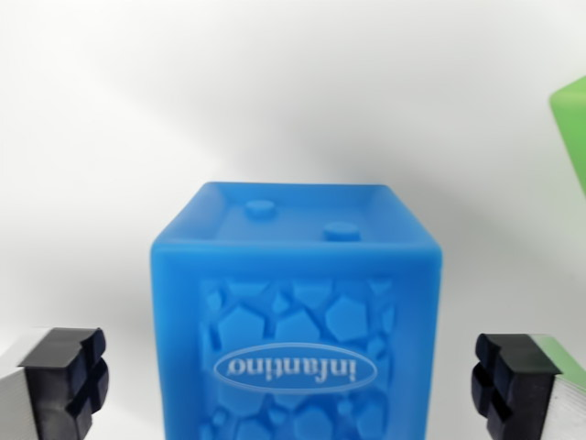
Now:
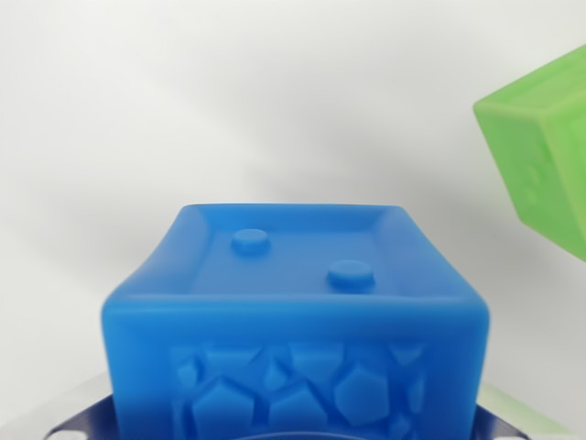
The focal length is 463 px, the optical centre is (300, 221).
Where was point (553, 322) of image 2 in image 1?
out of view
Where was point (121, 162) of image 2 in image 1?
[56, 176]
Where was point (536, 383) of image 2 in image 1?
out of view
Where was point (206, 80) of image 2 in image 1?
[173, 60]
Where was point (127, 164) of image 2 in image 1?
[65, 178]
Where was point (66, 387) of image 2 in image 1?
out of view
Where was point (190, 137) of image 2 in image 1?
[152, 142]
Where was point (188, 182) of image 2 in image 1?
[150, 204]
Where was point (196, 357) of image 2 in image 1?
moved
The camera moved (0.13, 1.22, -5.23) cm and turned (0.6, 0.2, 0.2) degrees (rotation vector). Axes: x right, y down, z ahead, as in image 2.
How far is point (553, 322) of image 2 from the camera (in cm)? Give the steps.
In image 1: out of view, so can't triangulate
Estimated depth ~ 20.4 cm
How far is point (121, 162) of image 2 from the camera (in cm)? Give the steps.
In image 1: (56, 176)
Lens distortion: small
Corrected for the turn = (56, 176) rotated by (-0.6, -0.2, -0.2) degrees = (54, 182)
Shift in x = 54 - 121 = -67 px
Pixels from centre = 54 - 300 = -246 px
Depth = (focal length * move right - pixels from centre * move ahead) / shift = (463 * 0.13 - (-246) * (-5.23)) / (-67) = (60.19 - 1286.58) / (-67) = -1226.39 / (-67) = 18.3 cm
